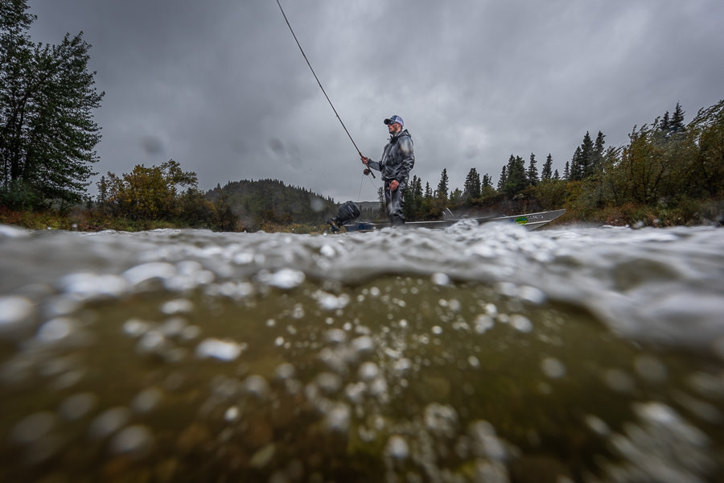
Which lies at the greater depth: the gray rain jacket seen at (396, 158) or point (80, 396)? the gray rain jacket seen at (396, 158)
What's the depth to the man fishing seen at (395, 167)? Round it. Say it as you would aloud. four hundred forty-one centimetres
Is point (516, 404) at less than 200 centimetres from the camera? (Y/N) Y
Along the viewing direction, how far away is point (702, 167)? Round it. Say it as you would aloud. four hundred fifteen centimetres
distance from camera to point (80, 413)? Round it. Say it as you would aloud. one hundred twenty centimetres
